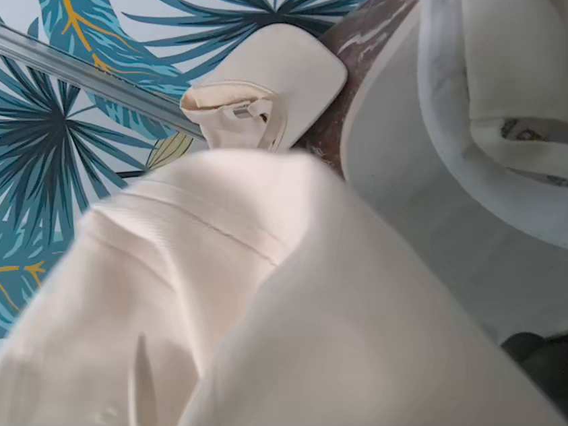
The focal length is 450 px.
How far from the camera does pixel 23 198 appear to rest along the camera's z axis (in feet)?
2.273

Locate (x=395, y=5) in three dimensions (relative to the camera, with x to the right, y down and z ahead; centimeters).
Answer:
(10.0, -18.8, 50.3)

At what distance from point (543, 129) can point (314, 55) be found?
12.31 inches

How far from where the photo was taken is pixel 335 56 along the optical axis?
0.564 metres

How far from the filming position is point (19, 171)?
69.6cm

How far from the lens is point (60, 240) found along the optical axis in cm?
71.9

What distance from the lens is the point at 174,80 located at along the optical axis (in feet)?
2.579

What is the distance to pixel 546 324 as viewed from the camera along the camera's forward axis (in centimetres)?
28.2

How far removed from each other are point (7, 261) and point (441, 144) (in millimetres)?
651

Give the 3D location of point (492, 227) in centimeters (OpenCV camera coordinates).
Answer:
(11.7, 0.9, 31.4)

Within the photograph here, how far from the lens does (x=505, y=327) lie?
300 millimetres

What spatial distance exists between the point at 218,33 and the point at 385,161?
411 millimetres

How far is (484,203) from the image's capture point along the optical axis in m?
0.315

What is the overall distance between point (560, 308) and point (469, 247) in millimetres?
58

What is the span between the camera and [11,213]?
0.678 metres

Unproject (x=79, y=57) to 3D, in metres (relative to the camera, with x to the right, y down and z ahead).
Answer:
(-0.361, -0.259, 0.754)

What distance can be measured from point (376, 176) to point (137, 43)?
1.669ft

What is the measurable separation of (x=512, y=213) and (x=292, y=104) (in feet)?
0.956
